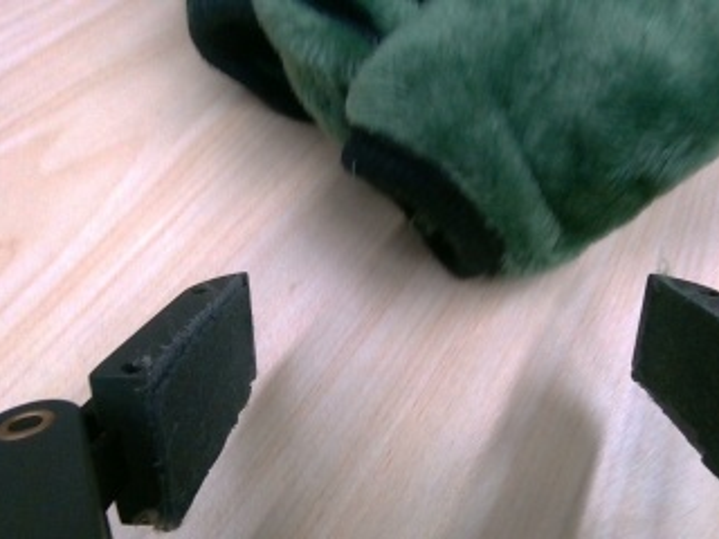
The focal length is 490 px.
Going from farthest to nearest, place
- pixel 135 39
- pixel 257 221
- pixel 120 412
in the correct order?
pixel 135 39 → pixel 257 221 → pixel 120 412

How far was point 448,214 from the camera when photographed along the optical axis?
102mm

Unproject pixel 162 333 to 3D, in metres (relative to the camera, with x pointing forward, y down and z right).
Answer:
(0.071, 0.009, -0.027)

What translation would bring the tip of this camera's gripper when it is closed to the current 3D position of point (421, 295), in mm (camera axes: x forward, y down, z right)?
(10, -1, -4)

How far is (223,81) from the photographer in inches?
6.25

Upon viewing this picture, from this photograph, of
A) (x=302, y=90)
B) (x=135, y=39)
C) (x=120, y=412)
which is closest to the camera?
(x=120, y=412)

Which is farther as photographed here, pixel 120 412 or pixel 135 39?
pixel 135 39

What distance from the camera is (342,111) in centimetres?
10.8

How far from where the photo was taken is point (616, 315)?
118 millimetres

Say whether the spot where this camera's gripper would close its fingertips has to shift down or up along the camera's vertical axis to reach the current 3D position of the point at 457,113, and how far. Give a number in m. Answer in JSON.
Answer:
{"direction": "up", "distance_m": 0.038}

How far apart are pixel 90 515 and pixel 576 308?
0.356 ft

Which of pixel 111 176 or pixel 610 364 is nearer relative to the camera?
pixel 610 364

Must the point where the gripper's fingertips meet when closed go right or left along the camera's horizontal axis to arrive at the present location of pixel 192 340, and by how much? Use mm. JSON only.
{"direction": "left", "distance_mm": 44}

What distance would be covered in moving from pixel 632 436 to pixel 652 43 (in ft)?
0.272

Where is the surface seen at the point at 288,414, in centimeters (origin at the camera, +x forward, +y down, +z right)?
(10.9, 3.2, -1.5)

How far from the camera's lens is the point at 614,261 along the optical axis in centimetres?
12.6

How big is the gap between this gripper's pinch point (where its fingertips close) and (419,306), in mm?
10

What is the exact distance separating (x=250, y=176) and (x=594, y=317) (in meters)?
0.100

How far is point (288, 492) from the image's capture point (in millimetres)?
102

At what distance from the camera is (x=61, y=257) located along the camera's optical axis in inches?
5.08

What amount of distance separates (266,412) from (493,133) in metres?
0.076

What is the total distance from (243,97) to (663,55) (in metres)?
0.116

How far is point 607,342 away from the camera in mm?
115

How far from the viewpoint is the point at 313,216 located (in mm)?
134

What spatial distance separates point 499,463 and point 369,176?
0.067 m

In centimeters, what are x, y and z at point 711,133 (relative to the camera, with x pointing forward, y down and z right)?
(9.1, -2.7, 7.1)

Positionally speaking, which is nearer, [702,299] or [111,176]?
[702,299]
